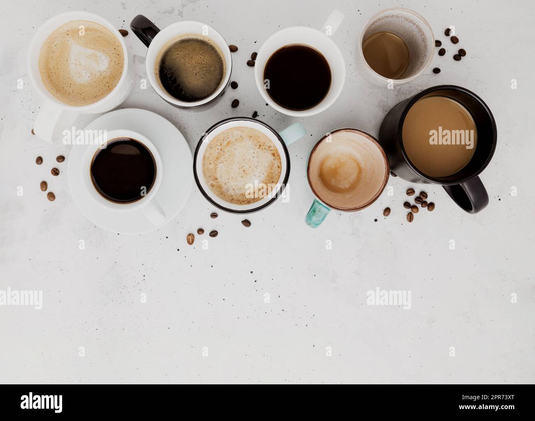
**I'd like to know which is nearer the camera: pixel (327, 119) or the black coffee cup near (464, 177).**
The black coffee cup near (464, 177).

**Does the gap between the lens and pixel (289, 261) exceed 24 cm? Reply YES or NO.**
YES.

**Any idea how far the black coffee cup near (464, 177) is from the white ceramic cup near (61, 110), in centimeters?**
41.9 cm.

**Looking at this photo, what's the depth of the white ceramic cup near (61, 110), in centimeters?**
43.1 cm.

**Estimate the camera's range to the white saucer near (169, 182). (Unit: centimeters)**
46.4 cm.

